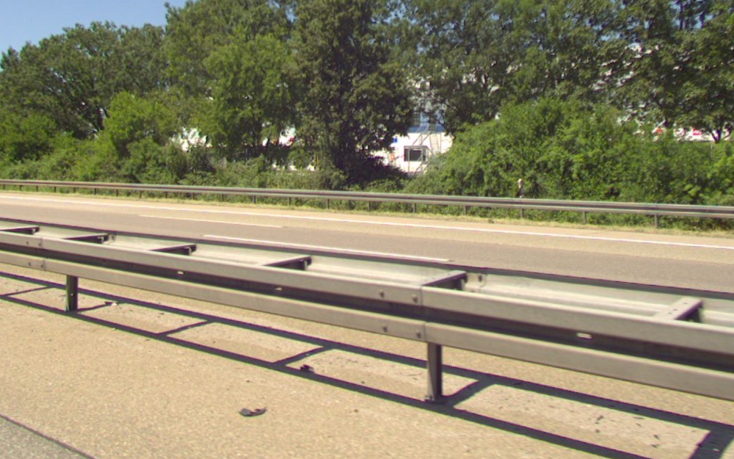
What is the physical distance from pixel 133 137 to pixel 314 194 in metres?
17.3

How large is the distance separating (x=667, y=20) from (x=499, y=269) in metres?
28.3

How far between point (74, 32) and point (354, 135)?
1750 inches

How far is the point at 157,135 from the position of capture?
43.4 meters

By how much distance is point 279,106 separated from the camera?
129 feet

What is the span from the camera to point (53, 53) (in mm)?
60036

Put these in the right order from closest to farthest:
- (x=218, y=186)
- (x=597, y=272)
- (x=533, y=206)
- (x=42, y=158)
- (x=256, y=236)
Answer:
(x=597, y=272), (x=256, y=236), (x=533, y=206), (x=218, y=186), (x=42, y=158)

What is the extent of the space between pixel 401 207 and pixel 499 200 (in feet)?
12.1

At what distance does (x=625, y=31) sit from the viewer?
3879 centimetres

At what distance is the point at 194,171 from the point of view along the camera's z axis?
36713 millimetres

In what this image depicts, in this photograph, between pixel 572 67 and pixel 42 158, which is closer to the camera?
pixel 572 67

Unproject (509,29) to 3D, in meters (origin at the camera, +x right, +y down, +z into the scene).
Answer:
(7.68, -10.57, 39.66)

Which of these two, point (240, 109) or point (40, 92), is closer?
point (240, 109)

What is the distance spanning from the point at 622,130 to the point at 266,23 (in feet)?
95.3

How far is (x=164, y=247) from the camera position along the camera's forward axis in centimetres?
1298

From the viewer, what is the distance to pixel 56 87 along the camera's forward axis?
6644cm

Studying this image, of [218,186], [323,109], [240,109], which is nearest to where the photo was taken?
[323,109]

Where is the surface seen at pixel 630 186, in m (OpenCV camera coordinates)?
(8.45, -1.40, 24.47)

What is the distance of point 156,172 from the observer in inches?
1507

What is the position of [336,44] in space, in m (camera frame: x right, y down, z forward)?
(-1.26, -7.44, 29.80)

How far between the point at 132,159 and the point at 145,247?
93.6 ft

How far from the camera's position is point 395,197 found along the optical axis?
85.7 feet

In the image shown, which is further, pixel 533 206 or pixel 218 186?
pixel 218 186
